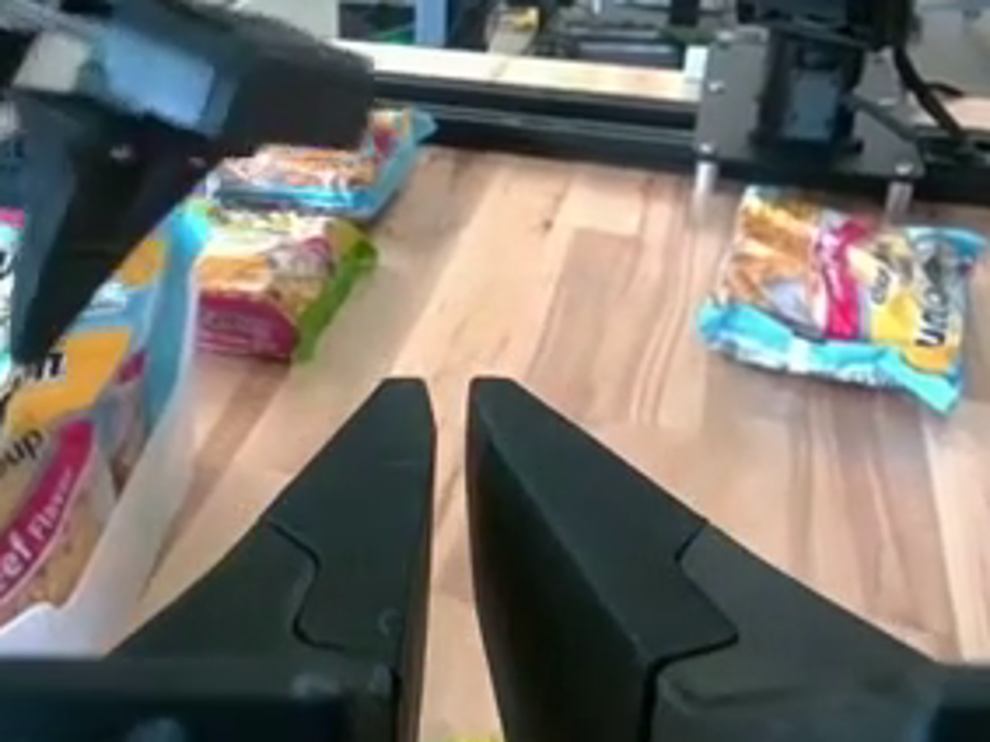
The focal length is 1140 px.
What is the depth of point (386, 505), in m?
0.08
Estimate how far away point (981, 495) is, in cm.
42.9
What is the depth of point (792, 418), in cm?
47.3
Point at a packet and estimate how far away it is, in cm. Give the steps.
Location: (841, 302)
Edges: (723, 272), (963, 323)
Span in pixels = √((963 - 723)² + (323 - 272)²) = 245 px
True span ≈ 10.2 cm
Depth = focal length × true span / span in pixels = 1140 × 10.2 / 245 = 47.5 cm
